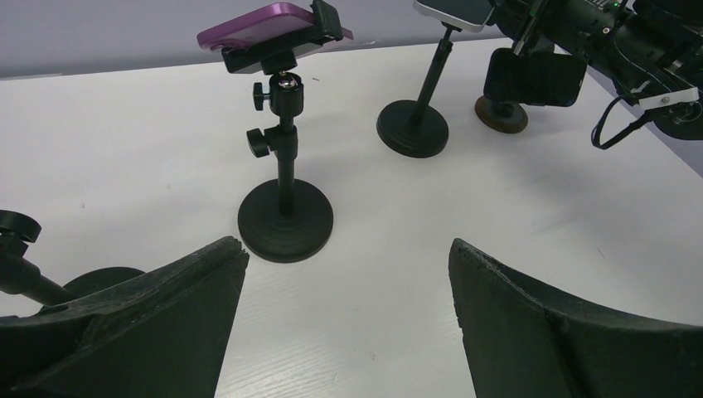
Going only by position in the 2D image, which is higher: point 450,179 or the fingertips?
Point 450,179 is higher in the 2D image.
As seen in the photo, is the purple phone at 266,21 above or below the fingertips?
The purple phone at 266,21 appears above the fingertips in the photo.
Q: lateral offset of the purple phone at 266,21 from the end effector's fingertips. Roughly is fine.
Seen from the wrist camera, the purple phone at 266,21 is offset from the fingertips by 5 centimeters left.
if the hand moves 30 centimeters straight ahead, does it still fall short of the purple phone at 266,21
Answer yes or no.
No
